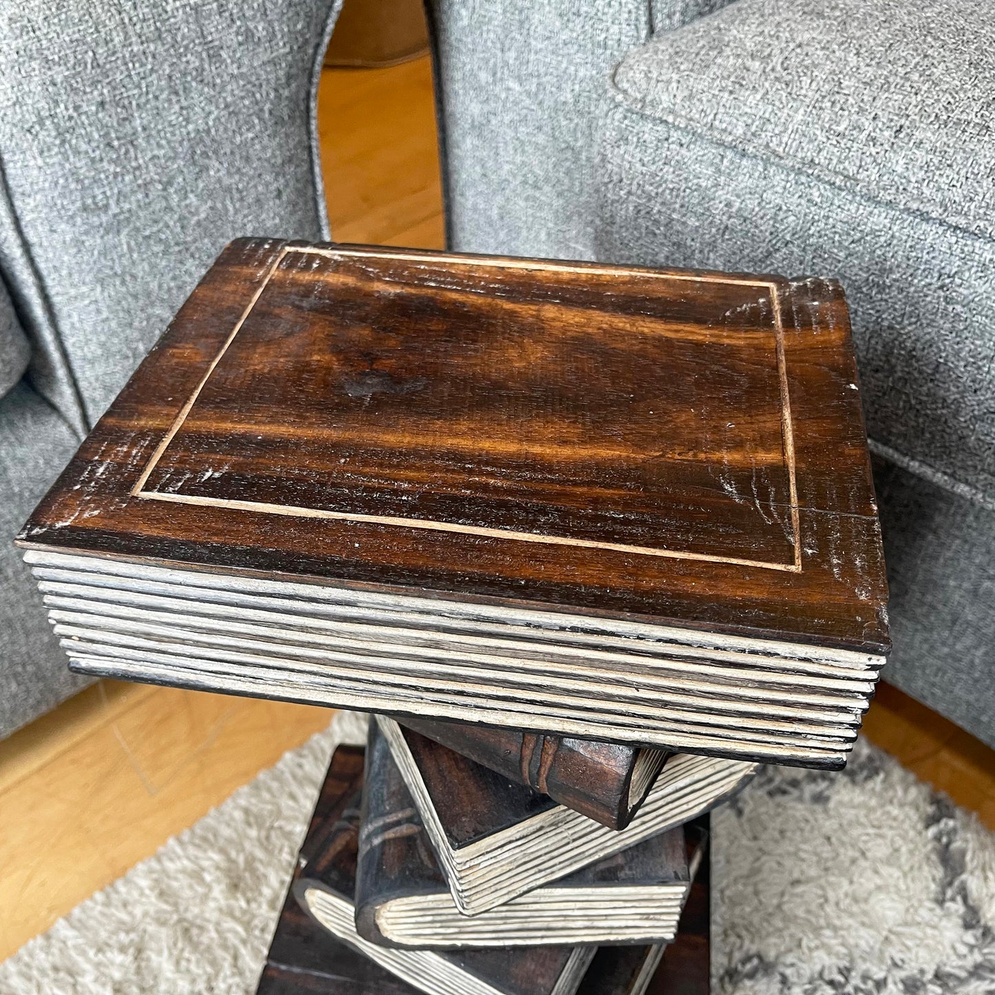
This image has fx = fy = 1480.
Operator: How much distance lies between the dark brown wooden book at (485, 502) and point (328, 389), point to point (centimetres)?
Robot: about 9.3 cm
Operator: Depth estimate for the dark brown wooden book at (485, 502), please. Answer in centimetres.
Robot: about 52.7 cm
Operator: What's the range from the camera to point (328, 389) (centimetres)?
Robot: about 58.0 cm
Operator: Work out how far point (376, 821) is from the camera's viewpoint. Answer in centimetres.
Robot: about 70.8 cm
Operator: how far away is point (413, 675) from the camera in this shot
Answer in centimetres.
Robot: about 53.3 cm
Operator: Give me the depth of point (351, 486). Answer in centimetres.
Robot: about 53.3 cm
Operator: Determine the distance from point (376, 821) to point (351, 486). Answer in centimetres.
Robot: about 23.6 cm
